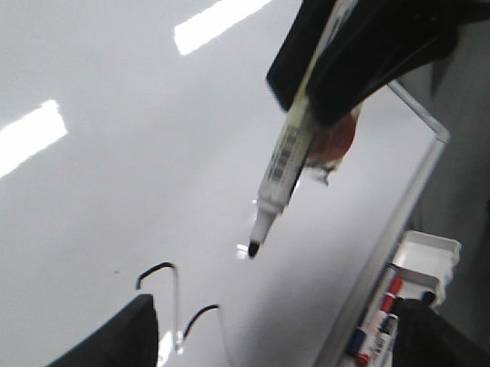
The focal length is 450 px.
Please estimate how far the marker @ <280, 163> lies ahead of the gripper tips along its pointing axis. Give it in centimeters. 7.8 cm
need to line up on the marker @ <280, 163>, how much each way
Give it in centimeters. right: 0.3 cm / up: 2.2 cm
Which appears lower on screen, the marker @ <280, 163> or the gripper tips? the gripper tips
